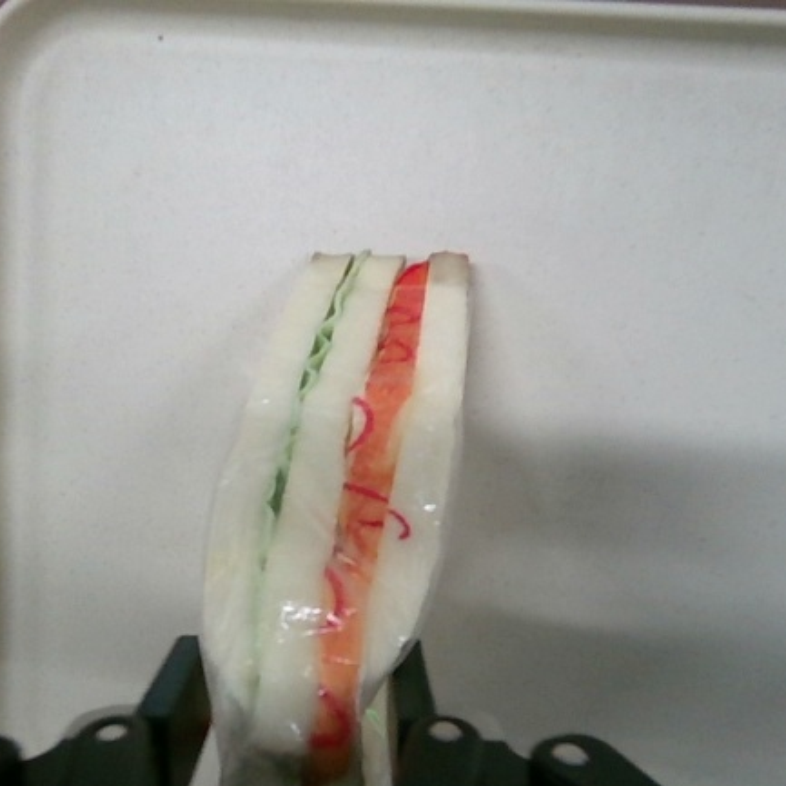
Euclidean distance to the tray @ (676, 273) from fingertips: 148 mm.
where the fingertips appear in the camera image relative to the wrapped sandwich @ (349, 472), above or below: Below.
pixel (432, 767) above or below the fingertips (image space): Below.
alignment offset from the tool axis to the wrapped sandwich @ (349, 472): Right: 11 mm; up: 49 mm.
